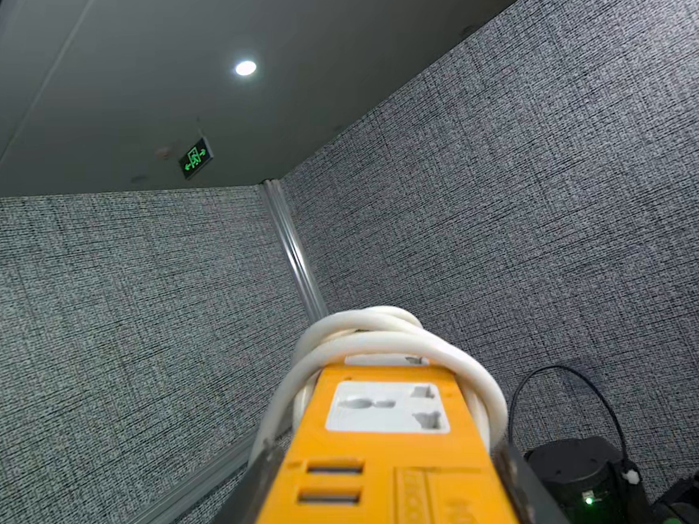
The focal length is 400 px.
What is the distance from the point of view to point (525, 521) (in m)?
0.065

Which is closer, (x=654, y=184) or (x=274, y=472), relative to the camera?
(x=274, y=472)

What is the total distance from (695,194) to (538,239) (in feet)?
0.739

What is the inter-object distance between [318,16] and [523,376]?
85.49 inches

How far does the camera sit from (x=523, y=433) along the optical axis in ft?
2.434

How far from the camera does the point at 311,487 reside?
76mm

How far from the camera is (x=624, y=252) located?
60.3cm

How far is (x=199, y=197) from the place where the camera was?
0.844 metres

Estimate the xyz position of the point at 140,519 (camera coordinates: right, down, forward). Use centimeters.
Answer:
(-28.4, 32.9, 58.5)

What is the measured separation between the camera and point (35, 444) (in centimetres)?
54.7

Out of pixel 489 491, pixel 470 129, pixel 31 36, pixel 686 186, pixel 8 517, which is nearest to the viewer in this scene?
pixel 489 491

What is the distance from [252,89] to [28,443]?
239.3 cm

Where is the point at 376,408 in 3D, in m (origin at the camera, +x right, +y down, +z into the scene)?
(0.007, 0.033, 0.098)

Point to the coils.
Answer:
[388,328]

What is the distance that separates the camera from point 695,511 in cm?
28.7

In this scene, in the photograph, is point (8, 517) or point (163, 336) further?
point (163, 336)

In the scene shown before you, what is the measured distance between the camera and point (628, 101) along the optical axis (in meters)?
0.566

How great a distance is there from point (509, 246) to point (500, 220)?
1.88 inches
